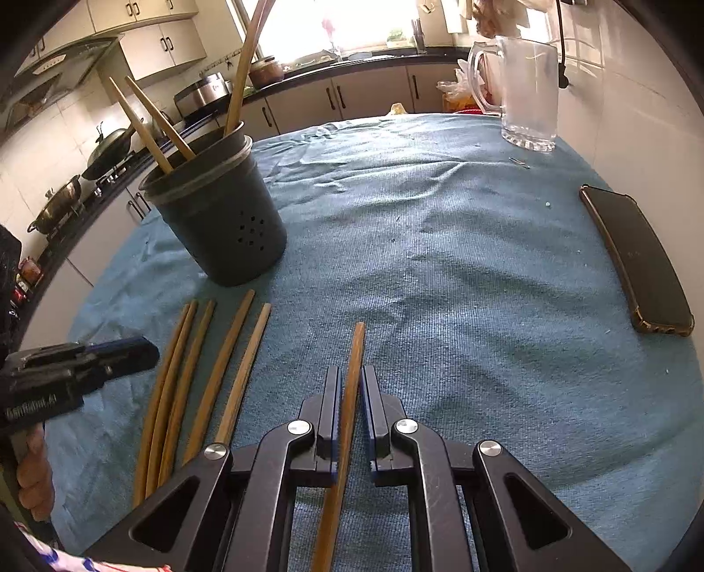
the point at <548, 306> vs the point at <462, 465> nearer camera:
The point at <462, 465>.
the point at <378, 474> z-depth:
6.5 centimeters.
direct distance the point at <378, 474>–the point at <362, 270>:
12.8 centimeters.
lens-to-point at <362, 270> distance:
17.2 centimeters.
the point at <277, 270> camera distance:
19.3 centimeters.
